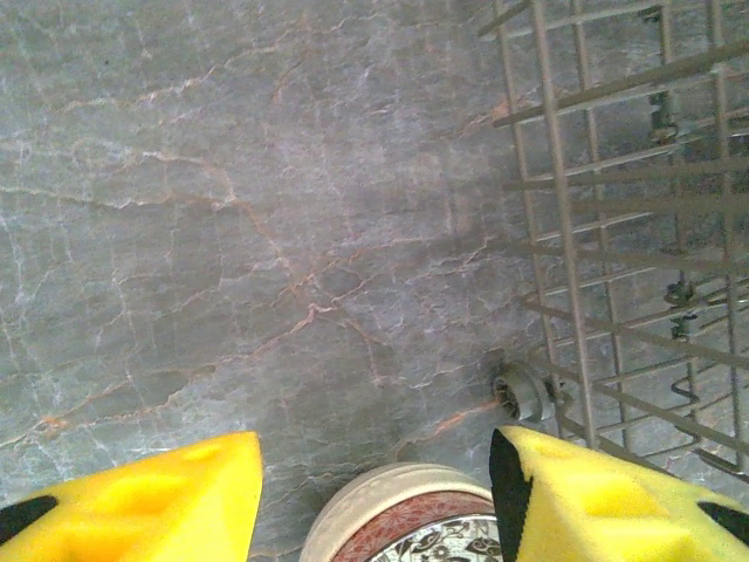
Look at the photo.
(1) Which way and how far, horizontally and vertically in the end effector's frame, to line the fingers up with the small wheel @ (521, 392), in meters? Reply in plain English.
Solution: To center the small wheel @ (521, 392) on the tool axis, the gripper moves 0.079 m to the right and 0.090 m down.
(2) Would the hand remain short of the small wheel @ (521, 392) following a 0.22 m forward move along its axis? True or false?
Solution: False.
